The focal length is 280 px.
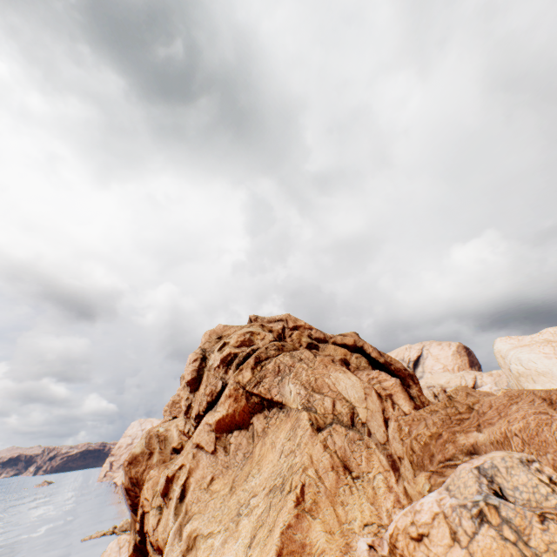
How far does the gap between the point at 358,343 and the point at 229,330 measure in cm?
1699

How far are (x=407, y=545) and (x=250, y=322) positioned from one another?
1128 inches

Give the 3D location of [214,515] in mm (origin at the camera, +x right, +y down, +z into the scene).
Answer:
(-4382, 16246, 19078)

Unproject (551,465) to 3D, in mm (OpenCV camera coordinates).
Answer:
(15239, 10427, 15555)

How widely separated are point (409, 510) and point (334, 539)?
5128 mm

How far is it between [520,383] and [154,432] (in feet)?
140

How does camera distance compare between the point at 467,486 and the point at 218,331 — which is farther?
the point at 218,331

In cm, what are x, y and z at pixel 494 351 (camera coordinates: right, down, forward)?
(2735, 919, 3522)

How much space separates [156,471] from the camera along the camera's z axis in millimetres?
26609

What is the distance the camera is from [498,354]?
112 ft

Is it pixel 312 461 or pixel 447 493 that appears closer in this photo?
pixel 447 493

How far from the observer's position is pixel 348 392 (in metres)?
26.6

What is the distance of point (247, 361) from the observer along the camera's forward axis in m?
28.1

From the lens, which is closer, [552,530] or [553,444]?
[552,530]

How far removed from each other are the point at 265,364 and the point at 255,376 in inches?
72.0

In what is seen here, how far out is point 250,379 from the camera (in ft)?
87.1

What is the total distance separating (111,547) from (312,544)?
46.0 metres

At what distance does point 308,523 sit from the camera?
17.3 metres

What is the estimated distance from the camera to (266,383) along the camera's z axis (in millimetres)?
26484

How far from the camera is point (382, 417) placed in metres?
25.6

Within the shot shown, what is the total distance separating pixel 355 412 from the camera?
2500 cm

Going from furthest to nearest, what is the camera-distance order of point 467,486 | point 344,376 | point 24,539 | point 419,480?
1. point 24,539
2. point 344,376
3. point 419,480
4. point 467,486

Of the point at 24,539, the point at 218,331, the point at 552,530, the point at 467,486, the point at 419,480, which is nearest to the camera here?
the point at 552,530
